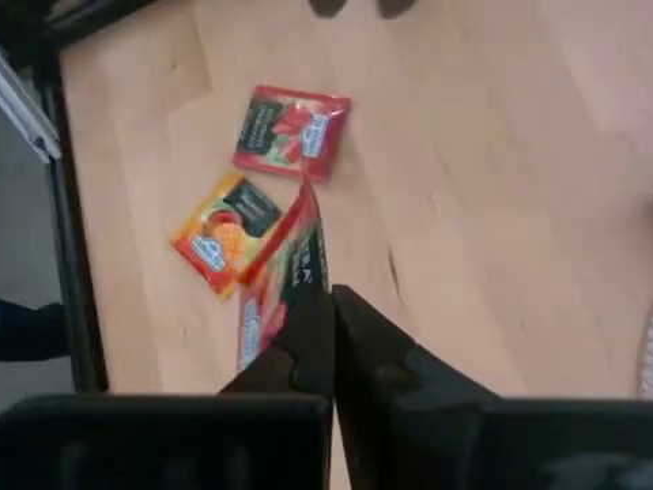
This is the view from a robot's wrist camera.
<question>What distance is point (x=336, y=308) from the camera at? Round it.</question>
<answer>4 in.</answer>
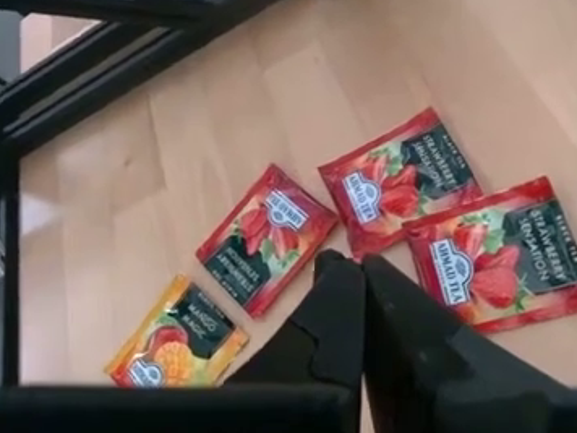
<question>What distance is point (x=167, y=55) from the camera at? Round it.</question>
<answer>16 in.</answer>
